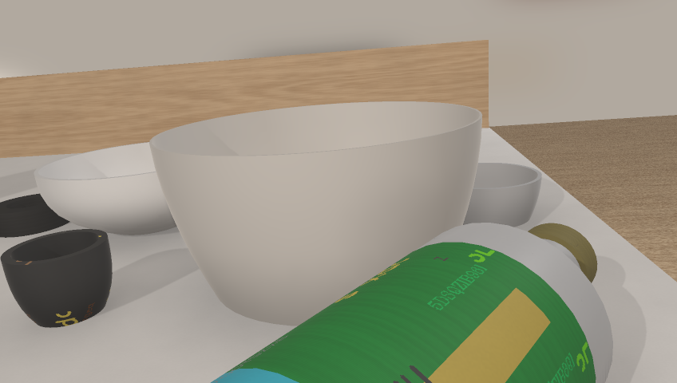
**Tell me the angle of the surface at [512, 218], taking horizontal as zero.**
72 deg

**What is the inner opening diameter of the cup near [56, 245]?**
39 millimetres

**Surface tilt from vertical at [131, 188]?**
5 deg

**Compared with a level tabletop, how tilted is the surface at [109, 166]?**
78 deg

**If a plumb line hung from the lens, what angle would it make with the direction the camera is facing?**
75 deg

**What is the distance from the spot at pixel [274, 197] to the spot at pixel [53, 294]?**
123 millimetres

